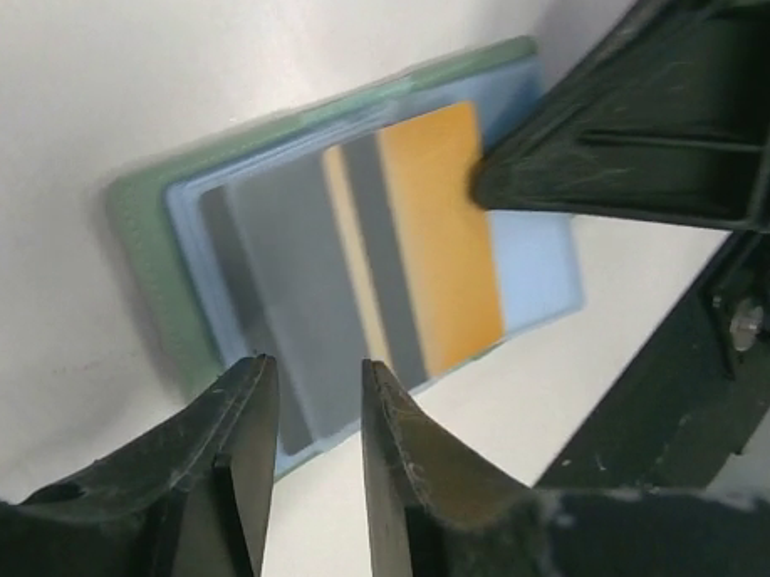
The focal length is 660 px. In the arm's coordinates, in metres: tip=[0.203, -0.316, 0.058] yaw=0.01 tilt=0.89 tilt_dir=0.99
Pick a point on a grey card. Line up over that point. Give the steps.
Grey card: at (289, 280)
Going straight down, the gripper lands at: (242, 330)
Gap right in the picture ≈ 0.015 m
Gap up in the picture ≈ 0.013 m
Picture right, in the arm's axes = (cos(yaw), sin(yaw)) = (cos(0.01), sin(0.01)) = (1.000, 0.010)
Picture up, in the arm's axes = (-sin(yaw), cos(yaw)) = (-0.010, 1.000)
Move = gap right × picture right + gap up × picture up = 0.015 × (1.000, 0.010) + 0.013 × (-0.010, 1.000) = (0.015, 0.013) m
New position = tip + move = (0.203, -0.316) + (0.015, 0.013) = (0.218, -0.303) m
Distance to move = √(0.015² + 0.013²) = 0.01985 m
Lined up before moving (within 0.02 m)? 0.01985 < 0.02, so yes
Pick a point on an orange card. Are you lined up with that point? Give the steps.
Orange card: at (440, 230)
Going straight down, the gripper lands at: (242, 330)
Gap right in the picture ≈ 0.067 m
Gap up in the picture ≈ 0.025 m
Picture right, in the arm's axes = (cos(yaw), sin(yaw)) = (cos(0.01), sin(0.01)) = (1.000, 0.010)
Picture up, in the arm's axes = (-sin(yaw), cos(yaw)) = (-0.010, 1.000)
Move = gap right × picture right + gap up × picture up = 0.067 × (1.000, 0.010) + 0.025 × (-0.010, 1.000) = (0.067, 0.026) m
New position = tip + move = (0.203, -0.316) + (0.067, 0.026) = (0.270, -0.290) m
Distance to move = √(0.067² + 0.026²) = 0.072 m
Lined up (within 0.02 m)? 0.072 ≥ 0.02, so no
